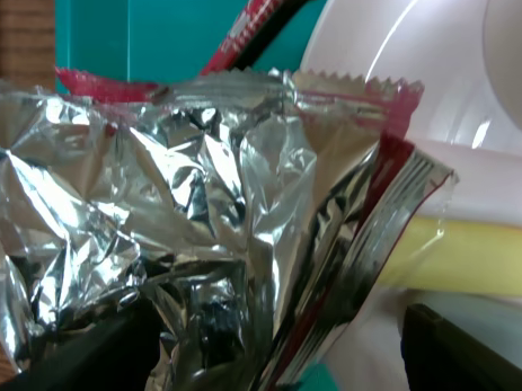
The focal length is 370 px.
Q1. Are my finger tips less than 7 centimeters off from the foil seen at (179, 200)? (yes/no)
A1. Yes.

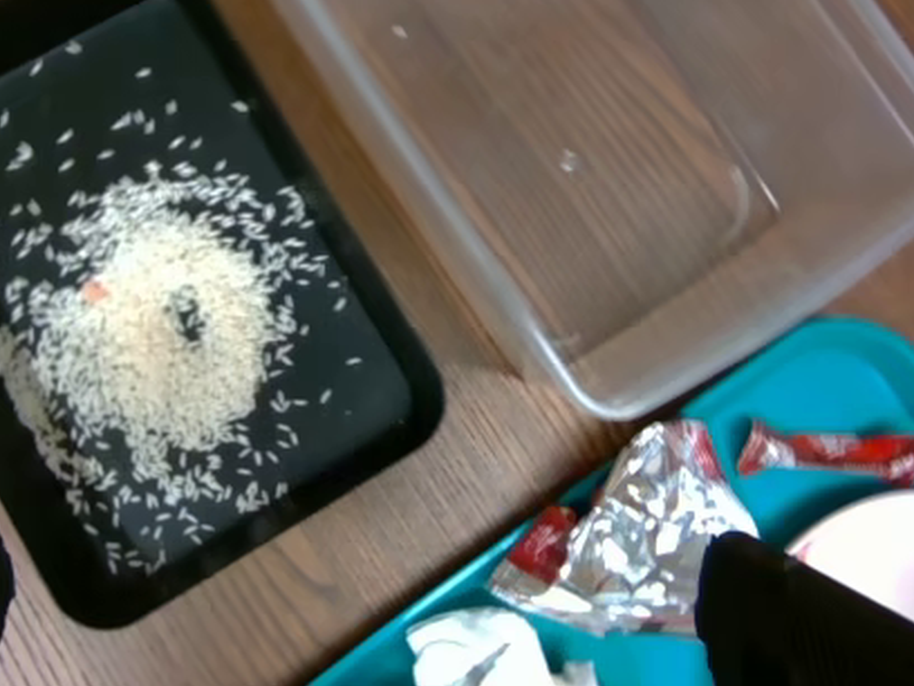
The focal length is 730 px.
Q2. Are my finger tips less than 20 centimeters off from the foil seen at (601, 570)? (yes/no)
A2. No.

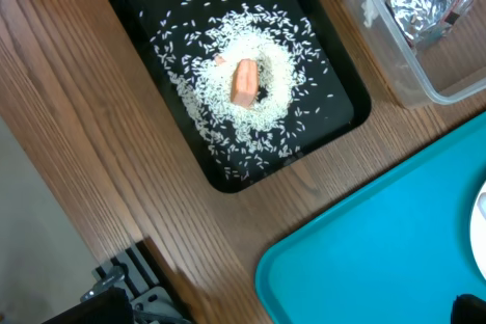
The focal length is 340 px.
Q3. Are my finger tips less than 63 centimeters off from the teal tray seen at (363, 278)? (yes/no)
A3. Yes.

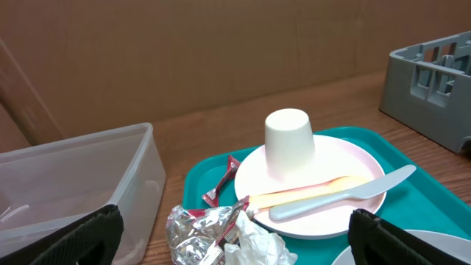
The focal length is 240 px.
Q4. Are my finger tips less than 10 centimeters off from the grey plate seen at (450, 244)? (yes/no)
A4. No.

